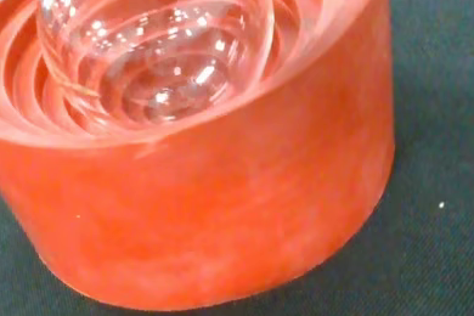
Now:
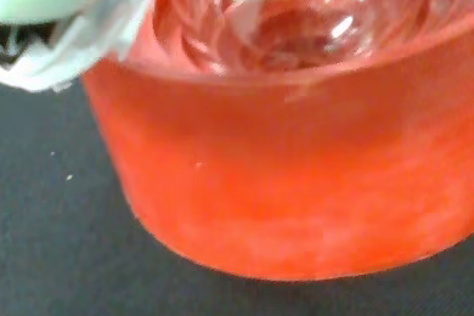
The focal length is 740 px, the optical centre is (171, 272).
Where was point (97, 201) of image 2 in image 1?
[7, 252]
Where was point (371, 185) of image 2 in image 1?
[230, 220]
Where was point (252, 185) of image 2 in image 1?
[126, 230]
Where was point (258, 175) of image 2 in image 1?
[128, 222]
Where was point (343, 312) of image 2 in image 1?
out of view
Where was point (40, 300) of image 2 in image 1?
out of view
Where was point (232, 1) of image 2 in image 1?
[102, 63]
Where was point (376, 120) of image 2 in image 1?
[219, 166]
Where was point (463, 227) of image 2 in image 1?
[327, 247]
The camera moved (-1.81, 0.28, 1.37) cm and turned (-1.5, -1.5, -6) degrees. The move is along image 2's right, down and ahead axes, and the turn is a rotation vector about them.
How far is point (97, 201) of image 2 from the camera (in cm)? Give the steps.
Same point in image 1: (7, 252)
Lens distortion: small
Without the rotation = (7, 252) rotated by (1.5, 1.5, 6) degrees = (31, 217)
Parallax in x = 31 − 97 = -66 px
Pixels from centre = 31 − 171 = -140 px
Depth = (focal length × move right − pixels from centre × move ahead) ÷ parallax = (740 × (-1.81) − (-140) × 1.37) ÷ (-66) = (-1339.4 − (-191.8)) ÷ (-66) = -1147.6 ÷ (-66) = 17.4 cm
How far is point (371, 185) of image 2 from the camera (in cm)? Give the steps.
Same point in image 1: (230, 220)
Lens distortion: small
Without the rotation = (230, 220) rotated by (1.5, 1.5, 6) degrees = (256, 208)
Parallax in x = 256 − 371 = -115 px
Pixels from centre = 256 − 171 = 85 px
Depth = (focal length × move right − pixels from centre × move ahead) ÷ parallax = (740 × (-1.81) − 85 × 1.37) ÷ (-115) = (-1339.4 − 116.45) ÷ (-115) = -1455.85 ÷ (-115) = 12.7 cm
